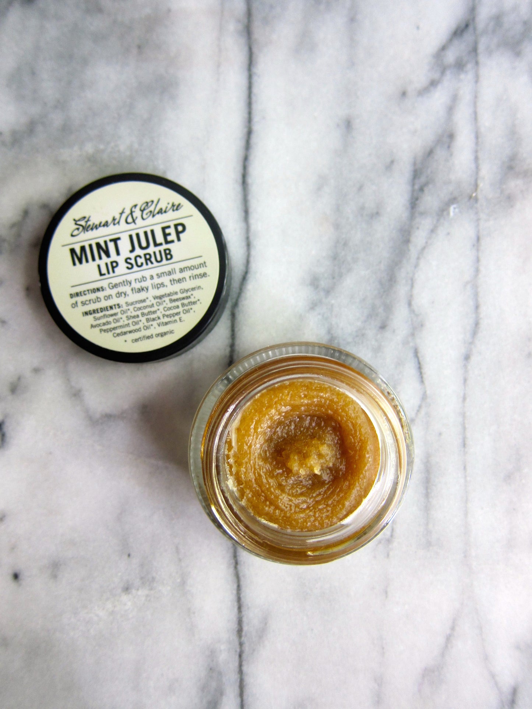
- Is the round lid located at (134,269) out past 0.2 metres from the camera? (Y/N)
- N.
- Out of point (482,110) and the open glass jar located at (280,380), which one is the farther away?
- Point (482,110).
